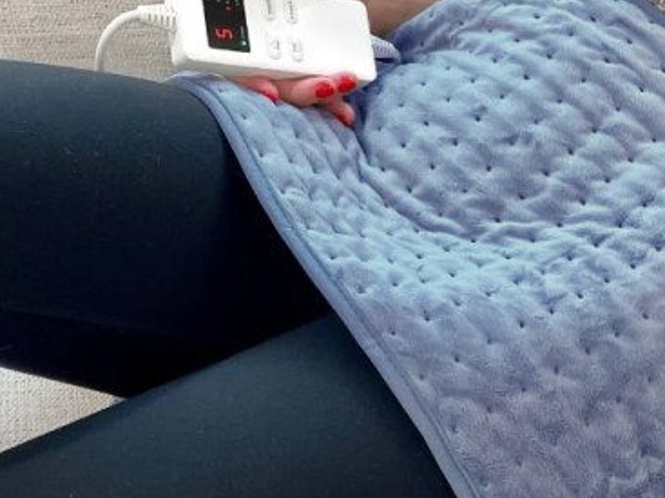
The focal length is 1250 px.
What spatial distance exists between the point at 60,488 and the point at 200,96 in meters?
0.28

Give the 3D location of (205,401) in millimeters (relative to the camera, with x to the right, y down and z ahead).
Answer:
(-69, 84, 703)

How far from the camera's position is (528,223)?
78 centimetres

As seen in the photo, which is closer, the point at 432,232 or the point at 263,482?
the point at 263,482

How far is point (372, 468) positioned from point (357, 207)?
0.19 m

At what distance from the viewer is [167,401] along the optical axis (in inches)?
27.8

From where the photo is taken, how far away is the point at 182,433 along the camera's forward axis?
0.68 metres

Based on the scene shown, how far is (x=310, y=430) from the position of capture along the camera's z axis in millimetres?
687

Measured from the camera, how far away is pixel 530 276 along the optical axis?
0.73 meters

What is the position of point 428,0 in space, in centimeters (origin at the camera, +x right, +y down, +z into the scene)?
(8, -20, 104)

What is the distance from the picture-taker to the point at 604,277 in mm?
729

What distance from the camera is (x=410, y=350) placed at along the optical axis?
2.28ft

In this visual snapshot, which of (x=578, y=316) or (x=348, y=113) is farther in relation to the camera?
(x=348, y=113)

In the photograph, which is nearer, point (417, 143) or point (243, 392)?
point (243, 392)

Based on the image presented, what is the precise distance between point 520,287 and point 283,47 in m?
0.27

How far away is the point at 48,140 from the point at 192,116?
100 mm

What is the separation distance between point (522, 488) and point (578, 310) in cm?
11

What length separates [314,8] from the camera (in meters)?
0.92

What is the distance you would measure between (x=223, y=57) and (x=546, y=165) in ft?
0.75

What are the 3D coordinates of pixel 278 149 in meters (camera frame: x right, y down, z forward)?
(-0.03, -0.06, 0.79)

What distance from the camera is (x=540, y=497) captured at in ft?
2.24
